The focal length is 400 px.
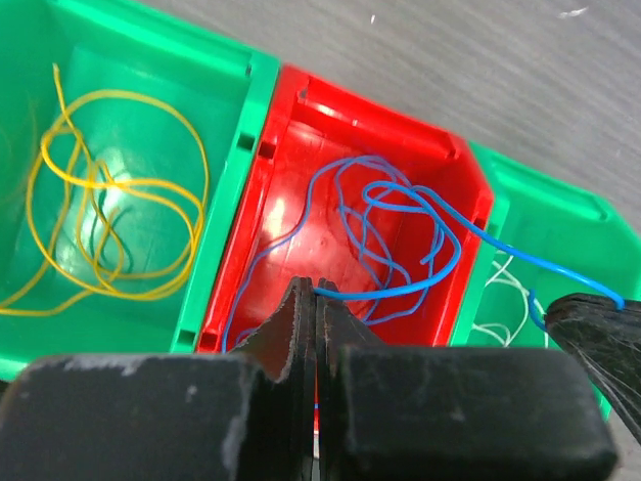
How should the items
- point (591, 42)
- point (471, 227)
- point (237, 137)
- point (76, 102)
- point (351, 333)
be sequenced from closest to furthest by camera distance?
point (351, 333), point (237, 137), point (471, 227), point (76, 102), point (591, 42)

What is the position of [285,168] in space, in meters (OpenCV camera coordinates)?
(-0.022, -0.045, 0.251)

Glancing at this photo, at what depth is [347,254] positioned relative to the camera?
0.266m

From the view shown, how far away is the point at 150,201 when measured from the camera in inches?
9.31

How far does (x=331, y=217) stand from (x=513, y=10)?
0.198 meters

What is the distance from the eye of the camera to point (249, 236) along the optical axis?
17.8 cm

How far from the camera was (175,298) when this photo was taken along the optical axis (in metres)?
0.245

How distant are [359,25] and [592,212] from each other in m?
0.194

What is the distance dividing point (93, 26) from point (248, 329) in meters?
0.182

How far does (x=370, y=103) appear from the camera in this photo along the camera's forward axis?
0.227 metres

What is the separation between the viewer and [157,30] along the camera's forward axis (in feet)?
0.637

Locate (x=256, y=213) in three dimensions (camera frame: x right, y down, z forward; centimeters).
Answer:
(-2.8, -1.2, 17.7)

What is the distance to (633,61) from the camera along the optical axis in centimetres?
30.9

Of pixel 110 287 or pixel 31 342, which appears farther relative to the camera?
pixel 110 287

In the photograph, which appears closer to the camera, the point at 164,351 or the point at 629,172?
the point at 164,351

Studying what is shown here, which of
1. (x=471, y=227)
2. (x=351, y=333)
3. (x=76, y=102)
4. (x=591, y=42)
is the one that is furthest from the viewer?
(x=591, y=42)

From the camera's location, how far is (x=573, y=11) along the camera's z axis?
29.3 centimetres

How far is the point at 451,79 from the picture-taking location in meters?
0.276

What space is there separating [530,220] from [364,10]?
0.619 feet

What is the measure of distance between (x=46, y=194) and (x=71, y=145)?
0.031 metres

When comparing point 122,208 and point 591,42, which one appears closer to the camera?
point 122,208

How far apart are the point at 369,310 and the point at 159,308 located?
132 mm

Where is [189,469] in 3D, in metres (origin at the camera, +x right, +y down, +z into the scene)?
(-0.009, 0.016, 0.029)
